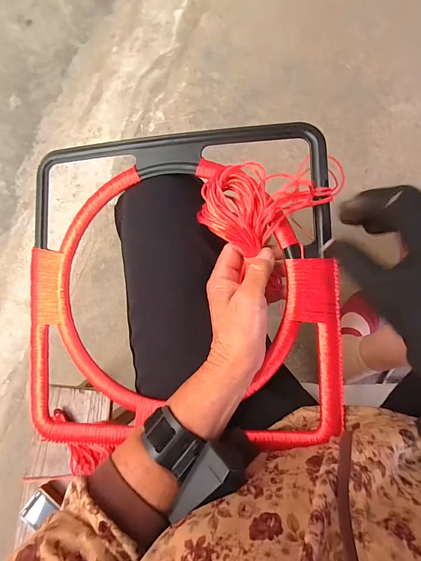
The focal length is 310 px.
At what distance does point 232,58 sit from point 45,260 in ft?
2.947

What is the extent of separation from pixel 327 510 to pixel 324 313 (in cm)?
16.1

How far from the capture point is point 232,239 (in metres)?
0.309

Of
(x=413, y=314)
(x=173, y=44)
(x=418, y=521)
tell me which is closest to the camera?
(x=418, y=521)

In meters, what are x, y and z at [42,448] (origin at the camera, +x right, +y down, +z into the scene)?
(-0.291, 0.291, 0.541)

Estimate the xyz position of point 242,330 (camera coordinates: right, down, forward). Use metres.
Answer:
(0.028, 0.043, 0.272)

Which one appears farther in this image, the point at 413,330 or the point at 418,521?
the point at 413,330

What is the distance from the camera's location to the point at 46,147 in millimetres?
981

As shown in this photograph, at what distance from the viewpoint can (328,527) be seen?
194 millimetres

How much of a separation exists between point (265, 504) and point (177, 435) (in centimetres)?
8.5

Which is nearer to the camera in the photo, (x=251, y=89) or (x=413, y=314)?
(x=413, y=314)

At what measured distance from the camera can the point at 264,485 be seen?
0.769 ft

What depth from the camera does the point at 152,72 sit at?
3.154 feet

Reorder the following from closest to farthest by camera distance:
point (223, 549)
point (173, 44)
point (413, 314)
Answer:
1. point (223, 549)
2. point (413, 314)
3. point (173, 44)

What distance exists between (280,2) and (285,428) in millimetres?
1132

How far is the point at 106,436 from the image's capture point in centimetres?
33.8

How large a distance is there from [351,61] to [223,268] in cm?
88.3

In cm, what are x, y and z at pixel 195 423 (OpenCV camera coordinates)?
(-1.3, 12.2, 26.8)

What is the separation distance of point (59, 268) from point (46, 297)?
36 mm

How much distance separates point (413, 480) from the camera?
0.789 ft

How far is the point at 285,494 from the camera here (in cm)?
22.2

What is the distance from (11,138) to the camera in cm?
101.9

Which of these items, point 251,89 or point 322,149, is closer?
point 322,149
